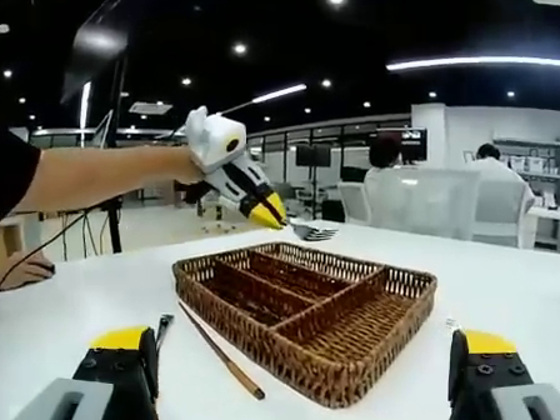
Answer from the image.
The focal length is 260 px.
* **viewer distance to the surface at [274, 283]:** 45.8 centimetres
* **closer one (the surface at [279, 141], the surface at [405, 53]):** the surface at [405, 53]
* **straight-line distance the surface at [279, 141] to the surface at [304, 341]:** 584.9 centimetres
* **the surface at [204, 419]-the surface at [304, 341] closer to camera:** the surface at [204, 419]
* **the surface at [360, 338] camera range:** 27.6 centimetres
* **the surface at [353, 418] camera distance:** 16.9 centimetres
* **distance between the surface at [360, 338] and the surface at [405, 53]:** 411.6 centimetres
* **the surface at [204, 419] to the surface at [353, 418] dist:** 13.0 centimetres
